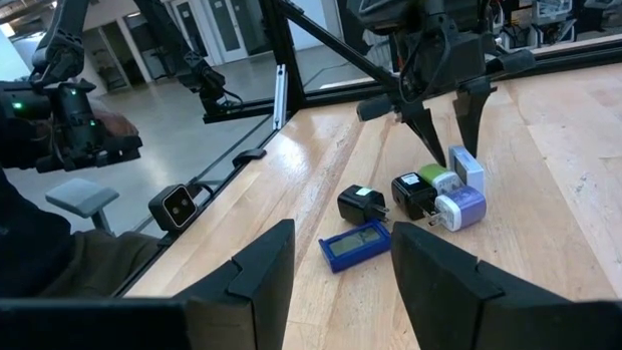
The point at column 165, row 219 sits 401 millimetres from the camera.
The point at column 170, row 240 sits 408 millimetres from the camera.
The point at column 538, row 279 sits 234 millimetres from the camera.
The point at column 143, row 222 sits 2119 millimetres from the camera.
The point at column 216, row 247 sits 372 millimetres from the camera.
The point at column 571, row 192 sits 302 millimetres from the camera.
